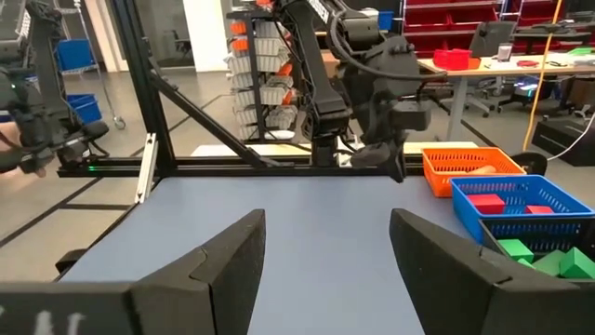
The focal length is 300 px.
Query: How far should I advance the hand so its fingertips are level with the green block at [513, 246], in cm?
Result: 22.8 centimetres.
Query: Before approaching the green block at [513, 246], how far must I move horizontally and vertically to be lined up, in cm?
Result: 26.5 centimetres right, 17.1 centimetres down.
Query: how to center the jaws on the green cube at [548, 264]? left or right, up or down, how much
In cm, please.
Result: 30.6 centimetres right, 19.0 centimetres down.
Query: tcp to the green cube at [548, 264] along the approach axis, how far
In cm, please.
Result: 21.5 centimetres.
